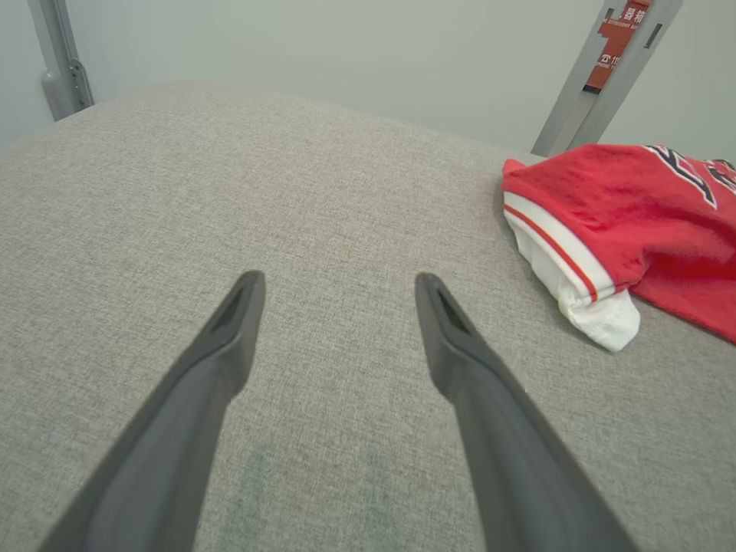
i need the depth for the spot at <330, 390>
Answer in inches. Round it. Number only.
7
Quick one: depth of the spot at <55, 108> (inches)? Round it. Number only.
26
Is the spot at <681, 364> or the spot at <133, 77> the nearer one?
spot at <681, 364>
If I drew a straight line from the spot at <103, 87> to the spot at <330, 390>, how long would it be (inches)? Round it. Number only.
37
What depth does the camera see the spot at <719, 375> at (inches)? Round it. Number only.
9
